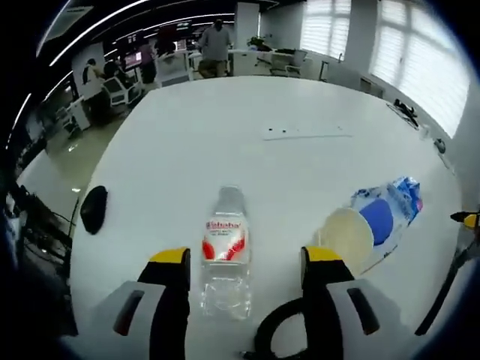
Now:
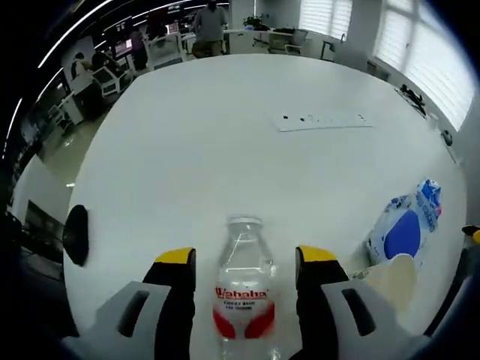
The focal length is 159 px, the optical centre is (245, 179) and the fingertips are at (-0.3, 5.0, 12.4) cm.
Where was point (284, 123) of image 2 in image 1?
[269, 133]
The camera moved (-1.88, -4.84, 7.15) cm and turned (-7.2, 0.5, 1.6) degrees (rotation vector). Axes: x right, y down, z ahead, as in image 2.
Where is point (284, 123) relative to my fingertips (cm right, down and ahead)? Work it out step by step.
Same point in image 1: (269, 133)
Lens distortion: too large to triangulate
Depth by eye ≈ 26.8 cm
Right of the camera ≈ 7.1 cm
Down from the camera ≈ -10.1 cm
From the fingertips = (right, down, depth) - fingertips = (7.1, -10.1, 26.8) - (-0.3, 5.0, 12.4) = (7.4, -15.1, 14.4) cm
Between the fingers? no
